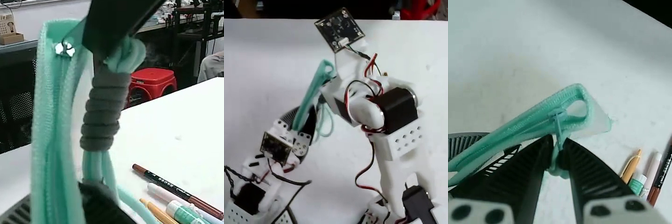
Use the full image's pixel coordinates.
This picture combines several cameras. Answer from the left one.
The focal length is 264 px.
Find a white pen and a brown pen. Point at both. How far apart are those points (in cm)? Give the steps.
White pen: at (157, 194), depth ≈ 37.2 cm
Brown pen: at (168, 188), depth ≈ 37.4 cm
Difference across the image ≈ 1.7 cm
Depth difference = 37.4 - 37.2 = 0.2 cm
Distance = sqrt(difference across the image^2 + depth difference^2) = sqrt(1.7^2 + 0.2^2) = 1.7 cm
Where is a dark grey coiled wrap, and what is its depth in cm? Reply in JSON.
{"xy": [100, 115], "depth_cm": 11.7}
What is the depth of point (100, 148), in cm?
12.2
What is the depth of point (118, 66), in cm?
11.8
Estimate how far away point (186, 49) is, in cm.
242.9
